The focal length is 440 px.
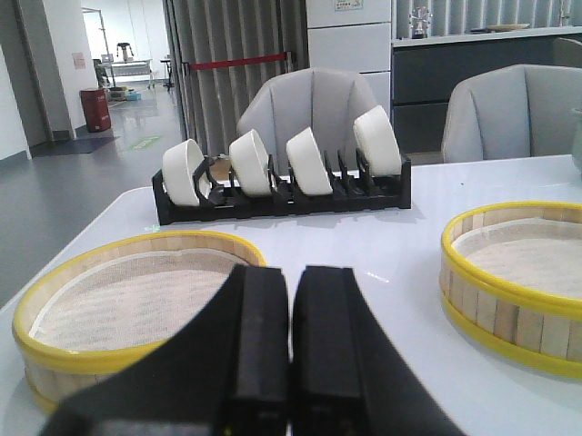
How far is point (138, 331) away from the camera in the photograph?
40.7cm

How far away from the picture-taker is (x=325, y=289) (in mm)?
103

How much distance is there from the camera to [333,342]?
84 mm

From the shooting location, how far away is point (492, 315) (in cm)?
38.0

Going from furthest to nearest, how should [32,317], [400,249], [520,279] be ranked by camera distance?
1. [400,249]
2. [520,279]
3. [32,317]

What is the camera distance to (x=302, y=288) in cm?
10.4

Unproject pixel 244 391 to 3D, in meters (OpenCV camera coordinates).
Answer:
(-0.008, 0.032, 0.073)

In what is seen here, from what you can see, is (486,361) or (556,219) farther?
(556,219)

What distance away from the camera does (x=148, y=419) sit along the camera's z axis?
2.37 inches

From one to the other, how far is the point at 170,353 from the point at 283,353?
20mm

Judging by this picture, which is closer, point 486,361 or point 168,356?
point 168,356

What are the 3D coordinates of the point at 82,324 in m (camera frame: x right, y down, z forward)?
(-0.197, 0.120, 0.423)

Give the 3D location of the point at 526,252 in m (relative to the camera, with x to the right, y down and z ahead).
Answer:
(0.255, 0.059, 0.488)

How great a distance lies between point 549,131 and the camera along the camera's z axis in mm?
1030

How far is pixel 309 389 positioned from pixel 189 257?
0.467 meters

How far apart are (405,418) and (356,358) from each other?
0.049 feet

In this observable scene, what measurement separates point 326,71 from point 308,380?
62.05 inches

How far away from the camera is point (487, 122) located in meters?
1.058

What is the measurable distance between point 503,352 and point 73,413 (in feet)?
1.284

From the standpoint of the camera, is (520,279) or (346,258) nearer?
(520,279)

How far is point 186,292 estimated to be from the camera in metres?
0.465

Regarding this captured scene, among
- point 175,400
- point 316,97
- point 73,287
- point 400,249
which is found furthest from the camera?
point 316,97

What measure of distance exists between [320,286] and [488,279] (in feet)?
1.043
